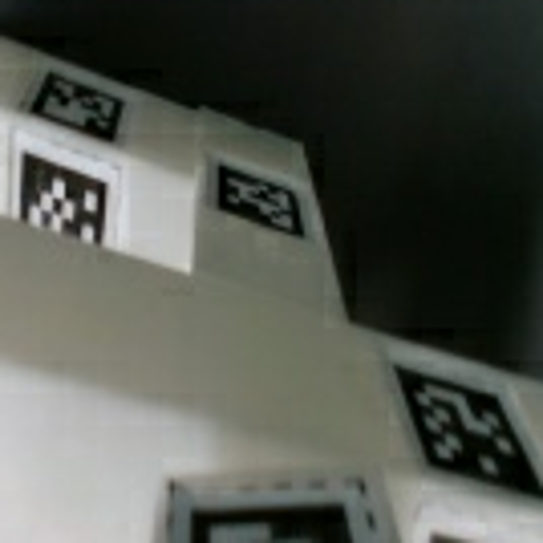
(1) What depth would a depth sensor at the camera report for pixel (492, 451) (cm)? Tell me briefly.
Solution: Looking through the camera, pixel (492, 451) is about 10.5cm away.
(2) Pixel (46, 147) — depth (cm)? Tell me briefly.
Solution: The distance between the lens and pixel (46, 147) is 14.8cm.
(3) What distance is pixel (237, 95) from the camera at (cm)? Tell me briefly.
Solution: Pixel (237, 95) appears at a camera distance of 18.2cm.
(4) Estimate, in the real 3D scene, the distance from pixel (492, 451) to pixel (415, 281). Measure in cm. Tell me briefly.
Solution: As the crow flies, pixel (492, 451) to pixel (415, 281) is 9.6cm.
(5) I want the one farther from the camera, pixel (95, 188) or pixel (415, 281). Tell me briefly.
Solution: When pixel (95, 188) and pixel (415, 281) are compared by camera distance, the farther is pixel (415, 281).
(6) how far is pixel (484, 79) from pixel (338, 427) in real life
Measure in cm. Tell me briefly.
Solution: The direct distance between pixel (338, 427) and pixel (484, 79) works out to 11.2cm.
